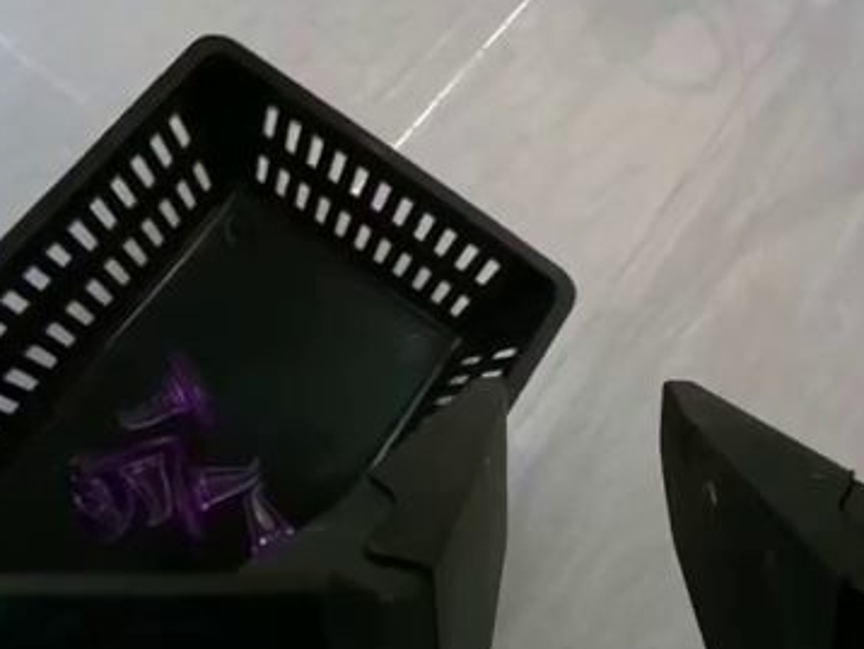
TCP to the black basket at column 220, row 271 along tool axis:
114 millimeters.
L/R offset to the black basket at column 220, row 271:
Left by 95 millimeters.
